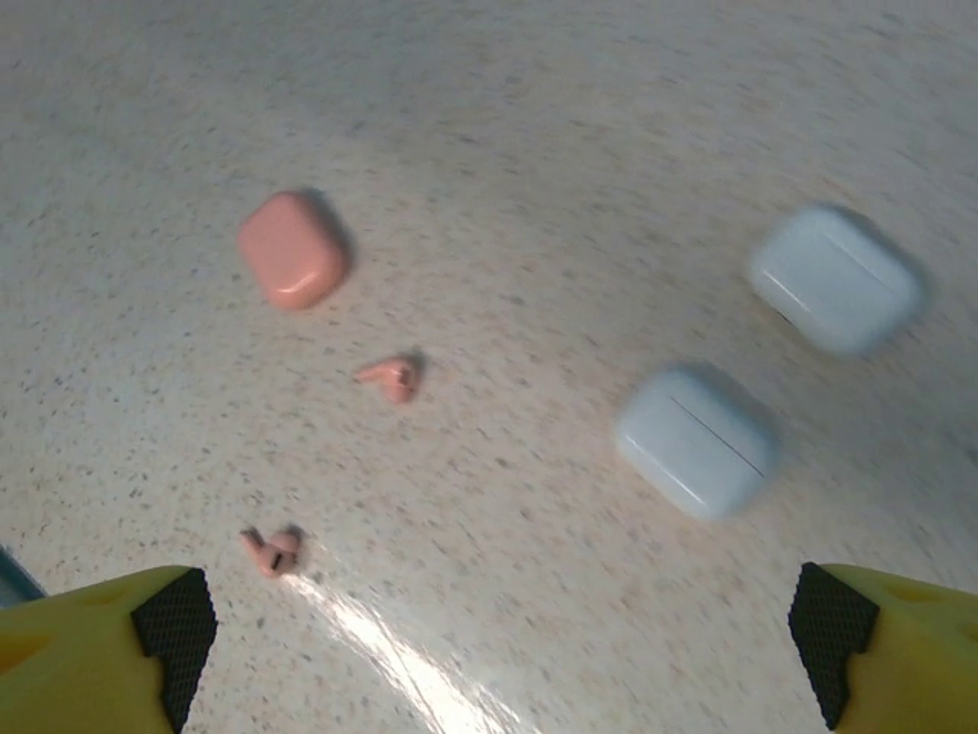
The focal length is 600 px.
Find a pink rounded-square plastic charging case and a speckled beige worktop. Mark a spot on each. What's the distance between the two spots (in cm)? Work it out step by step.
Pink rounded-square plastic charging case: pixel (292, 248), depth ~ 29.1 cm
Speckled beige worktop: pixel (505, 123), depth ~ 29.9 cm
Offset in the image plane ~ 12.2 cm
Depth offset = 29.9 - 29.1 = 0.8 cm
Total distance = sqrt(offset in the image plane**2 + depth offset**2) = sqrt(12.2**2 + 0.8**2) = 12.2 cm
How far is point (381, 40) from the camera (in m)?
0.33
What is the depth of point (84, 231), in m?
0.35
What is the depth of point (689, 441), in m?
0.23
